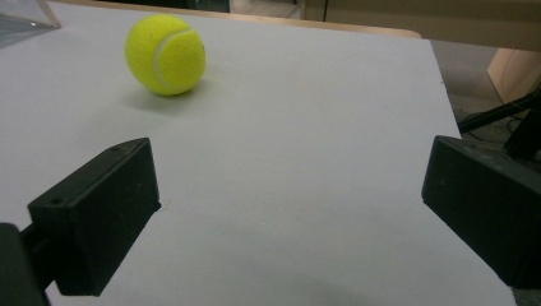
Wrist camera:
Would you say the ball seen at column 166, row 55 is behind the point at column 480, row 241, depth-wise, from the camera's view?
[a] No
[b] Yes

[b] Yes

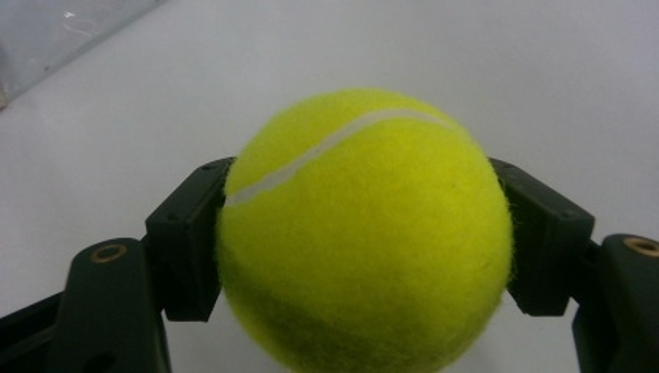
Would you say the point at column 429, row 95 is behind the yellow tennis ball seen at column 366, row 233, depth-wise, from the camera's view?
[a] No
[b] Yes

[b] Yes

